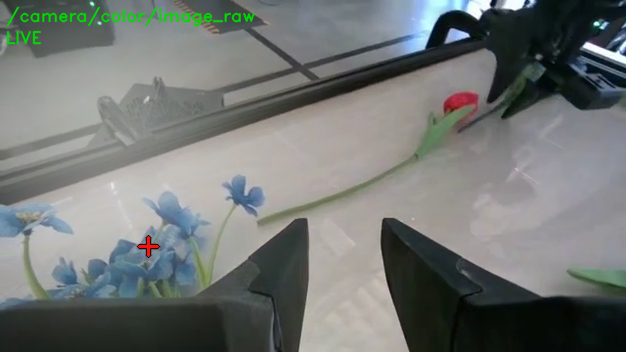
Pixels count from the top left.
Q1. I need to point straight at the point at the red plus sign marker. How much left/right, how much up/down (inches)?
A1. Move the gripper 4.9 inches to the left and 2.4 inches down.

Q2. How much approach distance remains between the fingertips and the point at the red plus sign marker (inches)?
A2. About 3.5 inches, forward only.

